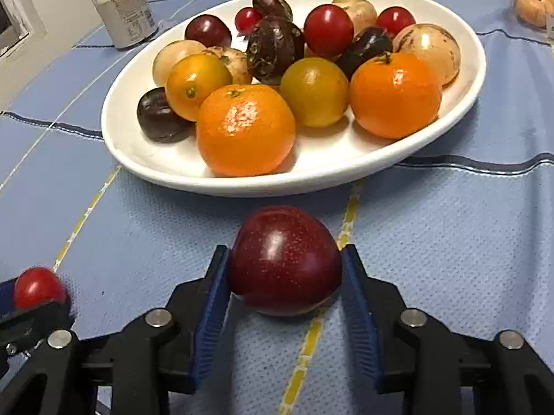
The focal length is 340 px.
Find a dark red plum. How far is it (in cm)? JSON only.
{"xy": [285, 261], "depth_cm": 10.4}
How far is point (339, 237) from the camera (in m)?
0.146
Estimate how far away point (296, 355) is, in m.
0.115
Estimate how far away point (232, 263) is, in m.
0.113
